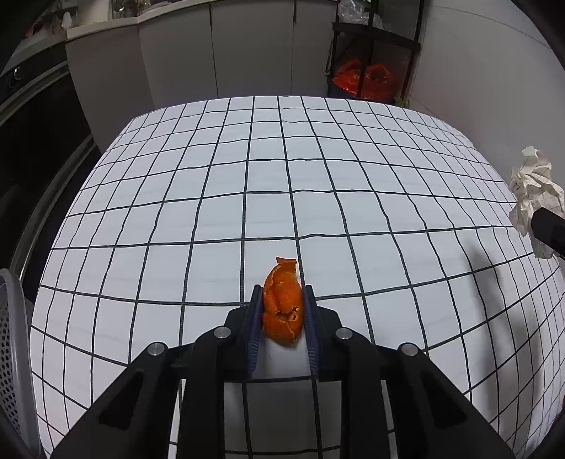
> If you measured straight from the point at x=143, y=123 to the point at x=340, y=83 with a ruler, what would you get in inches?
Approx. 28.1 in
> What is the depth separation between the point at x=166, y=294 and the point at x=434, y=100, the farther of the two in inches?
Approx. 13.5 in
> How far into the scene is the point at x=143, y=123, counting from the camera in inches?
Approx. 11.4 in
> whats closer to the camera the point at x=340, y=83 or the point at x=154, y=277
The point at x=154, y=277
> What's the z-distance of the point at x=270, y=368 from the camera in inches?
Approx. 4.0 in
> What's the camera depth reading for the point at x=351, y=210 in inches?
Approx. 6.8 in
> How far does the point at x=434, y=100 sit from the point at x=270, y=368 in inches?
Approx. 30.7 in
